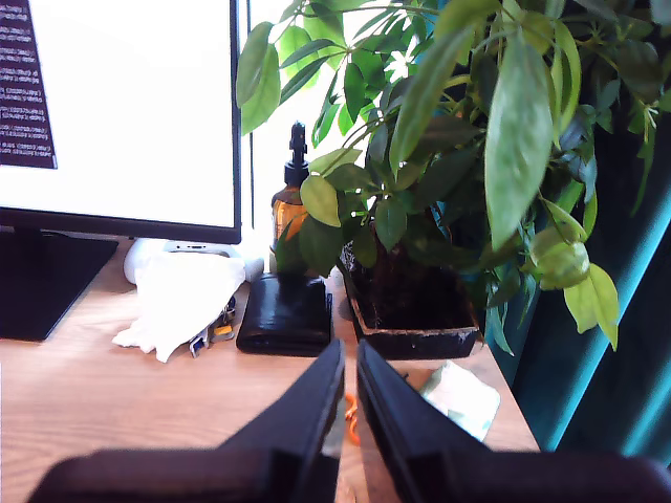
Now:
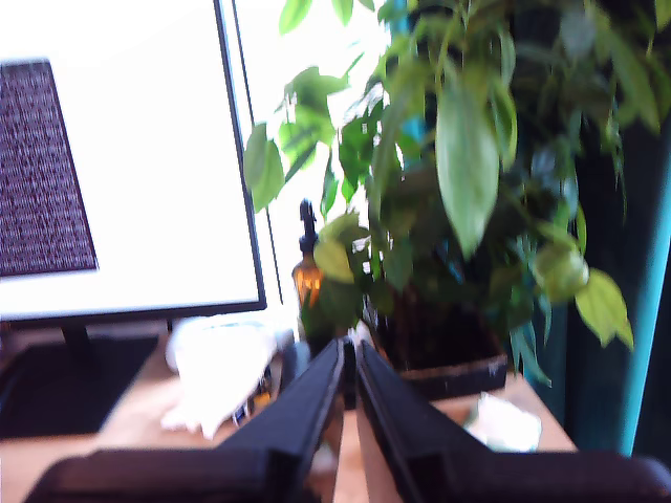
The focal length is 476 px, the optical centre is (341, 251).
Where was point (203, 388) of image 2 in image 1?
[161, 310]
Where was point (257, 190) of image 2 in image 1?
[248, 106]
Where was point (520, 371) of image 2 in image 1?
[486, 339]
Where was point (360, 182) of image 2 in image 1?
[361, 115]
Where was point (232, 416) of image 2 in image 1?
[189, 342]
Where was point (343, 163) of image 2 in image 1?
[347, 89]
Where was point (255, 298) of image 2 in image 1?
[230, 225]
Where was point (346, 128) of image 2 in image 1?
[358, 47]
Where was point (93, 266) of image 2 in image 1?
[51, 165]
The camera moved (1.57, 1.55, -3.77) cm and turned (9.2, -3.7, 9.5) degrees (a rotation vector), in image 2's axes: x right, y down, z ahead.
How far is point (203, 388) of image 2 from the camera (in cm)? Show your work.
Match in image 1: (161, 310)
Lens distortion: small
With the camera's turn undone = (161, 310) rotated by (-9.2, 3.7, -9.5) degrees = (208, 415)
Parallax in y = 415 - 388 = 27 px
Pixels from centre = 415 - 251 = 164 px
Depth = (focal length * move down - pixels from centre * move ahead) / parallax = (476 * 1.55 - 164 * (-3.77)) / 27 = (737.8 - (-618.28)) / 27 = 1356.08 / 27 = 50.2 cm
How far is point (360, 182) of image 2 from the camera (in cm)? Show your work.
Match in image 1: (361, 115)
Lens distortion: small
With the camera's turn undone = (361, 115) rotated by (-9.2, 3.7, -9.5) degrees = (375, 190)
Parallax in x = 375 - 360 = 15 px
Pixels from centre = 375 - 341 = 34 px
Depth = (focal length * move right - pixels from centre * move ahead) / parallax = (476 * 1.57 - 34 * (-3.77)) / 15 = (747.32 - (-128.18)) / 15 = 875.5 / 15 = 58.4 cm
